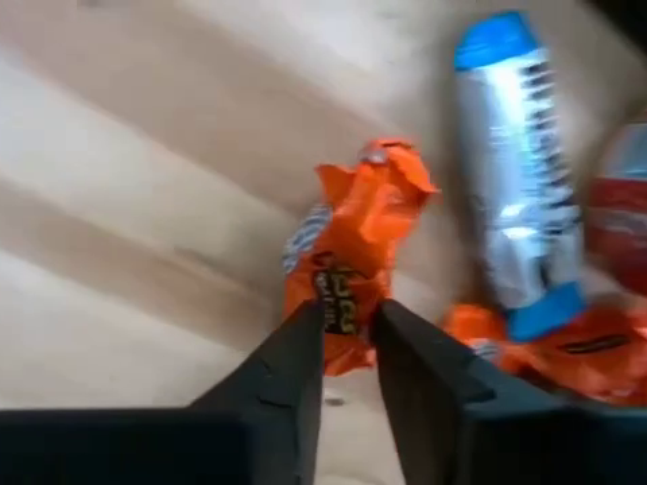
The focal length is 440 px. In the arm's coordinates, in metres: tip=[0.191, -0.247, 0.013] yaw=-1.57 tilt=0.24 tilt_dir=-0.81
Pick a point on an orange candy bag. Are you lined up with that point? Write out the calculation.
Orange candy bag: at (340, 249)
Where the gripper would land: (354, 317)
Offset right in the picture ≈ -0.005 m
Offset up in the picture ≈ 0.018 m
Picture right, in the arm's axes = (cos(yaw), sin(yaw)) = (cos(-1.57), sin(-1.57)) = (0.001, -1.000)
Picture up, in the arm's axes = (-sin(yaw), cos(yaw)) = (1.000, 0.001)
Move = offset right × picture right + offset up × picture up = -0.005 × (0.001, -1.000) + 0.018 × (1.000, 0.001) = (0.018, 0.005) m
New position = tip + move = (0.191, -0.247) + (0.018, 0.005) = (0.209, -0.242) m
Length of the move = √(0.018² + 0.005²) = 0.019 m
Lined up (within 0.02 m)? 0.019 < 0.02, so yes
